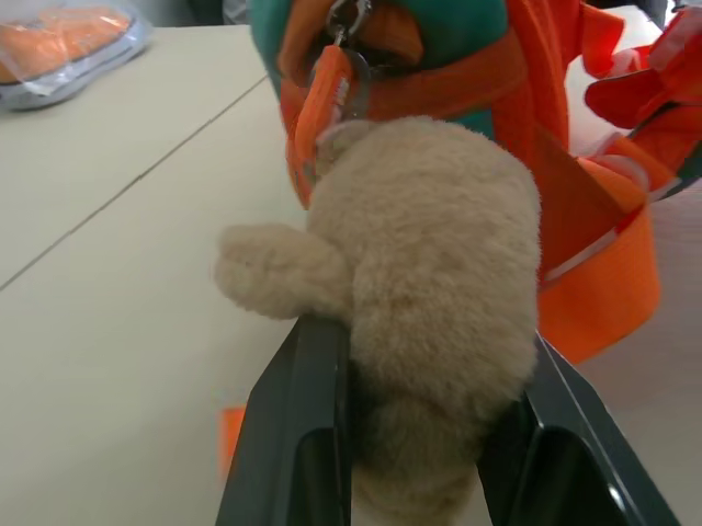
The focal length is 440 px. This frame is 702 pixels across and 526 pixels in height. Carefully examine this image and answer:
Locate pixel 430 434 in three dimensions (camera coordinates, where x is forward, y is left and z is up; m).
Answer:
(0.066, -0.012, -0.026)

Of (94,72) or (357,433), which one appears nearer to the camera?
(357,433)

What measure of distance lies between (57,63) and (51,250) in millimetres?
308

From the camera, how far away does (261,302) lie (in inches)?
2.93

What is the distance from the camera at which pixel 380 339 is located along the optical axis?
6.5 cm

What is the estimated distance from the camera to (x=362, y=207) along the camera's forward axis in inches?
2.84

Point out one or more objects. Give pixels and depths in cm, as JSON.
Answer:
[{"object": "tan teddy bear", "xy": [428, 297], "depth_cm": 6.4}]

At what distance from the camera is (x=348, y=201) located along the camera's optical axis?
0.073 meters

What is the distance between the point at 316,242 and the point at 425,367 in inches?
1.11

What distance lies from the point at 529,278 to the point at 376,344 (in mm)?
26

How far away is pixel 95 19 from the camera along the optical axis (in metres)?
0.458

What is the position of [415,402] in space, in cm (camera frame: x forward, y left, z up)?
(6.5, -1.0, -2.1)

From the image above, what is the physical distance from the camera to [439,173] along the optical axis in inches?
2.75

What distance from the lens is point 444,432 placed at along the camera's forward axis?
0.215 feet

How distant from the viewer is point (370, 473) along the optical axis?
66mm

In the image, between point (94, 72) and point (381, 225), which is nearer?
point (381, 225)
